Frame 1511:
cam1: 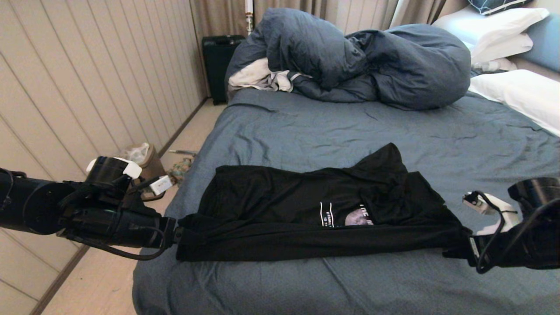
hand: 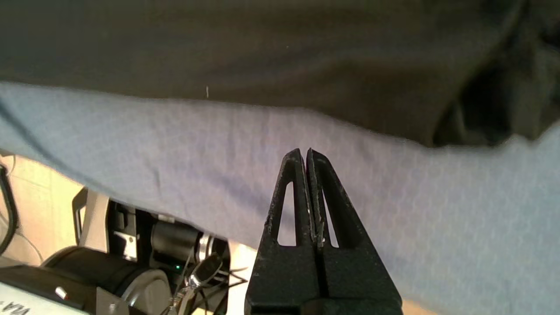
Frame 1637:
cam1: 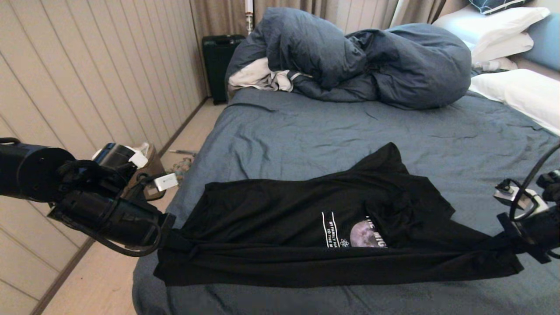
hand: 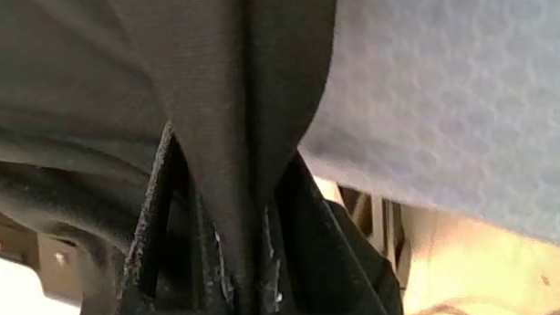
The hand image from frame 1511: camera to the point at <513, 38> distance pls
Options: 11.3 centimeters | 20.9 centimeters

11.3 centimeters

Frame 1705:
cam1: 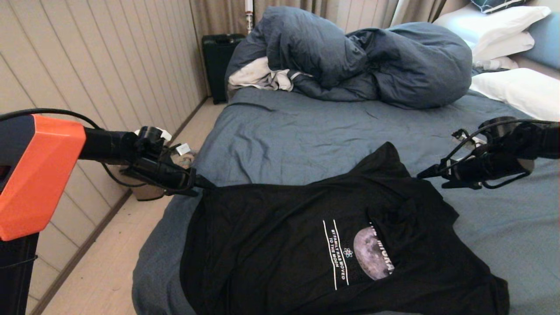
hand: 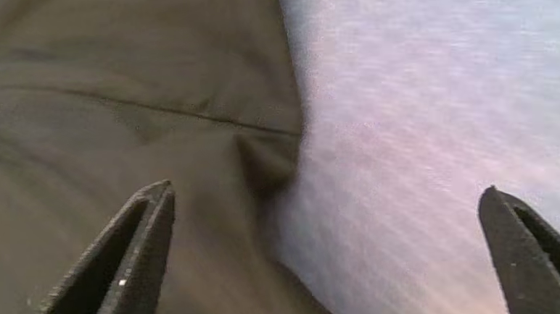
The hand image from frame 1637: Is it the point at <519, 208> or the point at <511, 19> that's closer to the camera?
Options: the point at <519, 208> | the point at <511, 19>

the point at <511, 19>

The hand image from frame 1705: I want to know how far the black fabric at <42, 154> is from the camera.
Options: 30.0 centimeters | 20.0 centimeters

20.0 centimeters

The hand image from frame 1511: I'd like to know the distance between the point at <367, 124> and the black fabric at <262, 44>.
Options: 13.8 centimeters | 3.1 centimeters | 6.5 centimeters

6.5 centimeters

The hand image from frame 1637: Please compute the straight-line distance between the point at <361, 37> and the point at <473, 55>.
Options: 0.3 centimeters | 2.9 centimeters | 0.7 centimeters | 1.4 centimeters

2.9 centimeters

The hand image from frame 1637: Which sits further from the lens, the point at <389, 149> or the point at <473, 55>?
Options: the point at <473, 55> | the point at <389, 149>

the point at <389, 149>

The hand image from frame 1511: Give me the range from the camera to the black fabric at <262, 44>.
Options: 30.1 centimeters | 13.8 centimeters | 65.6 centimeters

13.8 centimeters

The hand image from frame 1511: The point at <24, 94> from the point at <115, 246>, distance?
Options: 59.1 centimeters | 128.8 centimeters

59.1 centimeters

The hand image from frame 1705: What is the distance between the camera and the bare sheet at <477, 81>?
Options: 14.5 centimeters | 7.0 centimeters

14.5 centimeters

